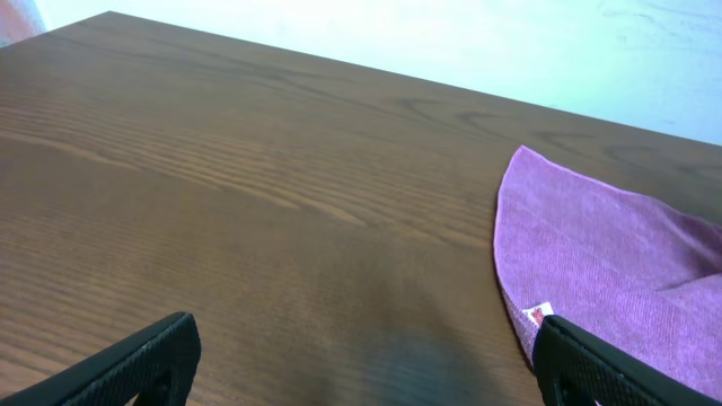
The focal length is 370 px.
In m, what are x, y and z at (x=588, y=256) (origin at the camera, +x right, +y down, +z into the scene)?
(0.208, 0.049, 0.338)

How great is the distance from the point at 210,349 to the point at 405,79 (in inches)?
18.85

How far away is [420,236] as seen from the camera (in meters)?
0.327

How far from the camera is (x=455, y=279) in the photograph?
297 mm

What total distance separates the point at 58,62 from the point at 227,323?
45.4cm

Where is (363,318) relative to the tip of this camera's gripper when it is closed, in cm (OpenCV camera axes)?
(0.1, 4.8, 16.4)

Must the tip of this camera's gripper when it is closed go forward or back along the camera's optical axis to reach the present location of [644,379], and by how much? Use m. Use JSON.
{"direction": "back", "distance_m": 0.033}

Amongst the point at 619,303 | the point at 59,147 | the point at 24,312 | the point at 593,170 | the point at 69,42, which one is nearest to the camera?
the point at 24,312

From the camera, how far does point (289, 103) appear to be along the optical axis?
46.9 centimetres

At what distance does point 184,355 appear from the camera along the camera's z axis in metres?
0.089

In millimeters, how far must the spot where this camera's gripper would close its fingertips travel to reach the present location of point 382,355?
161

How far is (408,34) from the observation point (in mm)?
562

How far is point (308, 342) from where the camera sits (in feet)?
0.789

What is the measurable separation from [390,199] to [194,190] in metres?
0.181

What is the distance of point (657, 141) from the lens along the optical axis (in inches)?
21.33

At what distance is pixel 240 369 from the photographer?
0.728 feet

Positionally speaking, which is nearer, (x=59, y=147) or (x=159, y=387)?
(x=159, y=387)

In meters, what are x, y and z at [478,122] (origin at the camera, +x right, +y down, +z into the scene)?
(0.158, -0.112, 0.504)

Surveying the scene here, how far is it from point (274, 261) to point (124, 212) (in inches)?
5.25

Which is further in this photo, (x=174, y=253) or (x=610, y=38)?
(x=610, y=38)

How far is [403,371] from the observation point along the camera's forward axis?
23.5 centimetres

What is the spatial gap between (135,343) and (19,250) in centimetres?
27.3

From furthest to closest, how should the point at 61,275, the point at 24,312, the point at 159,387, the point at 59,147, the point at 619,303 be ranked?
the point at 59,147, the point at 619,303, the point at 61,275, the point at 24,312, the point at 159,387

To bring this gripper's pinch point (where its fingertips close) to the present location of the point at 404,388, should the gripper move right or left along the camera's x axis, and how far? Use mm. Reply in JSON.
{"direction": "right", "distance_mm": 26}

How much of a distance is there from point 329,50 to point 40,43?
1.312ft

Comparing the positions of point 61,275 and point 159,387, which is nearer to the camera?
point 159,387

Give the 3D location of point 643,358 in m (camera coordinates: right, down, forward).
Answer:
(0.203, 0.112, 0.262)
